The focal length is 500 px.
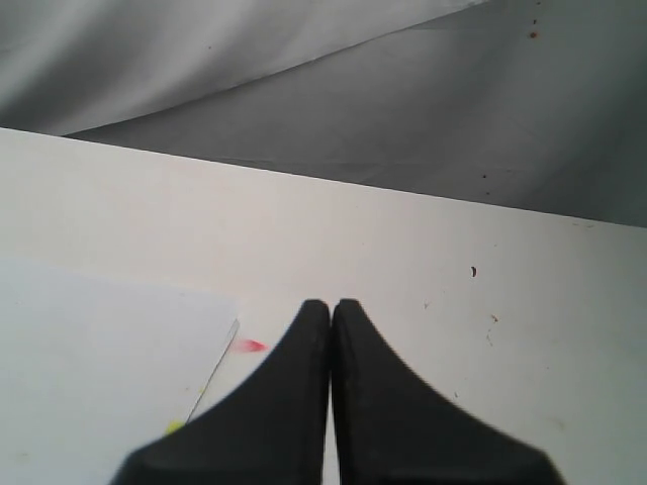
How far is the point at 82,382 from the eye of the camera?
0.396 meters

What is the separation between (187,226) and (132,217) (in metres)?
0.067

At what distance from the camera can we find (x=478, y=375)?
419 millimetres

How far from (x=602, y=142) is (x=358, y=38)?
0.427m

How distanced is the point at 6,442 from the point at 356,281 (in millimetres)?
313

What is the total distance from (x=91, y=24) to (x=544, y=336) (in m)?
0.837

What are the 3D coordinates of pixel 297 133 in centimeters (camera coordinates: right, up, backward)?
(-4.7, 16.2, -91.9)

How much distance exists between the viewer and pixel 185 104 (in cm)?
92.5

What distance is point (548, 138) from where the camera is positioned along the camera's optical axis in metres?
0.825

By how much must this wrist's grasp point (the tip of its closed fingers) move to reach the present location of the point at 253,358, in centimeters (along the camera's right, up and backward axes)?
(-6.1, -8.2, -30.3)

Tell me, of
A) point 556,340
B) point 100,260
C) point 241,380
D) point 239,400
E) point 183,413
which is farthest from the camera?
point 100,260

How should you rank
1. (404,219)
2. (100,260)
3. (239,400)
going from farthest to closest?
(404,219), (100,260), (239,400)

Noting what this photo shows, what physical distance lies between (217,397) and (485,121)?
63.9 centimetres

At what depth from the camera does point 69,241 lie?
0.538 m

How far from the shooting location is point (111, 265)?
1.672 feet

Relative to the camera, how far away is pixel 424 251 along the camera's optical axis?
21.60 inches

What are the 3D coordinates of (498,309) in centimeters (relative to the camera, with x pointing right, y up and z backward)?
(16.9, -8.5, -48.1)

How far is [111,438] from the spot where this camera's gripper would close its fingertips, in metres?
0.309

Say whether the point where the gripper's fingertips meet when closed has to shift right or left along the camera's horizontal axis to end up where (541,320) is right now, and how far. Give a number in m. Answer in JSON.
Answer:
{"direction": "right", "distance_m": 0.203}

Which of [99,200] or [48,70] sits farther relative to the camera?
[48,70]

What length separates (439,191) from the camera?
3.057 ft

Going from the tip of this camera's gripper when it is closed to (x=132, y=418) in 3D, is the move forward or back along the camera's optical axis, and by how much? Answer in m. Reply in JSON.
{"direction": "forward", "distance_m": 0.252}

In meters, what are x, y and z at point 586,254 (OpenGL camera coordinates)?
(0.291, -0.036, -0.554)

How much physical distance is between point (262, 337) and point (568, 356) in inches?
10.57

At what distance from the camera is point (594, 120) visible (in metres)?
0.793

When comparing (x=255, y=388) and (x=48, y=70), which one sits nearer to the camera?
(x=255, y=388)

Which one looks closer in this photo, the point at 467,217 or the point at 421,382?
the point at 421,382
